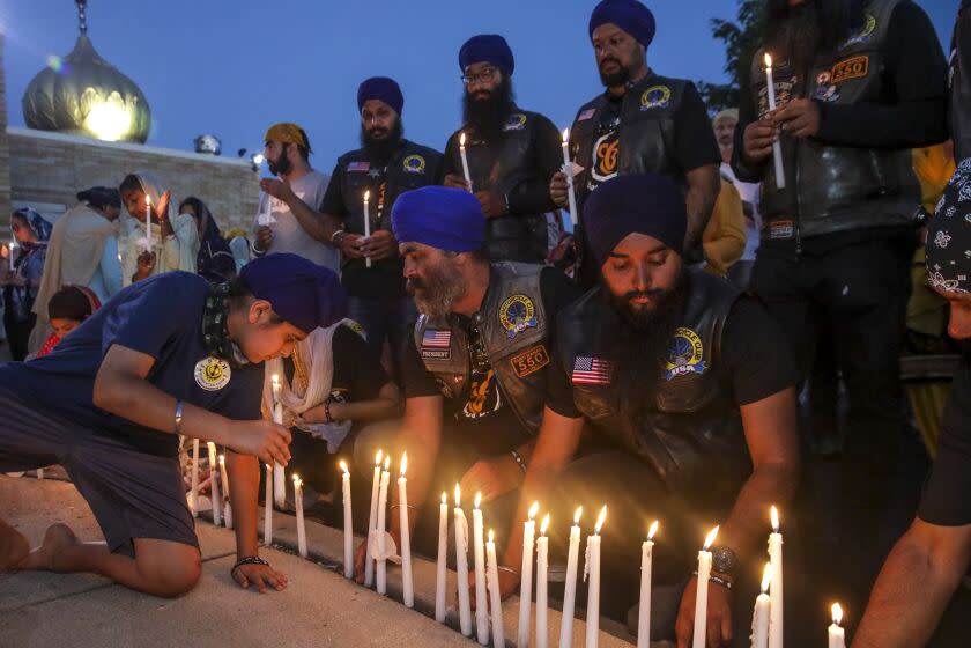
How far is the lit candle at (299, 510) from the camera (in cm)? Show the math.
Edges: (296, 473), (303, 557)
Real span ≈ 34.1 cm
Apparent span = √((303 - 296)² + (557 - 473)²) = 84 px
Focal length ≈ 830 px
Depth = focal length · real span / apparent span = 830 · 34.1 / 84 = 336.9 cm
